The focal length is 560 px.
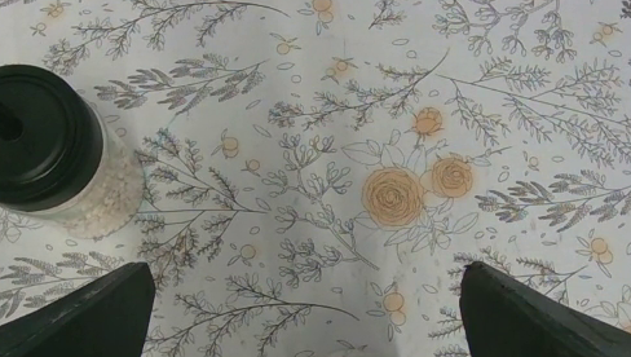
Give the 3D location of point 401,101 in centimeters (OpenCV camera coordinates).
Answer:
(5.6, -5.0, 37.1)

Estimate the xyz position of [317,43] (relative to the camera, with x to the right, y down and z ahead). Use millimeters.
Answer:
(1, -89, 377)

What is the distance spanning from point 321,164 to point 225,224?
0.07 meters

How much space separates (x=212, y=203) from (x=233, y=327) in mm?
77

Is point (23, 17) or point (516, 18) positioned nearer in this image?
point (23, 17)

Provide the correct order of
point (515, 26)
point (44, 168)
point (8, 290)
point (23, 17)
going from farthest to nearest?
point (515, 26) > point (23, 17) > point (8, 290) > point (44, 168)

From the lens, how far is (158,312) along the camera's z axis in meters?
0.33

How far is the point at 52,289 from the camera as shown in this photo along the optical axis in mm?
327

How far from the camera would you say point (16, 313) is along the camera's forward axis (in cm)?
32.2

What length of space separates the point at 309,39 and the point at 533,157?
166 millimetres

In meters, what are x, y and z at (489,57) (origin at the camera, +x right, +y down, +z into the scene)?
(0.117, -0.081, 0.383)

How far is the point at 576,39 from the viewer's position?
39.2 cm

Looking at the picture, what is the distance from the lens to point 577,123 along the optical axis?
14.84 inches

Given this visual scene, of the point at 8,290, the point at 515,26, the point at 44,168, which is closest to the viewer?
the point at 44,168

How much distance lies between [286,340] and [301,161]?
0.11 meters

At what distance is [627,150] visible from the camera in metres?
0.38

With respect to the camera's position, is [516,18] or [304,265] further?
[516,18]

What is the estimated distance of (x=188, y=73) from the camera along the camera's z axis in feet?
1.20

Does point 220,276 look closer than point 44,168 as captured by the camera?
No

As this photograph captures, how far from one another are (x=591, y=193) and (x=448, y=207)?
97 mm

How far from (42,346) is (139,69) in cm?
30.0

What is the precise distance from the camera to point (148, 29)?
37.1 cm

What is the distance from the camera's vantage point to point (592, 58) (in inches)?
15.32
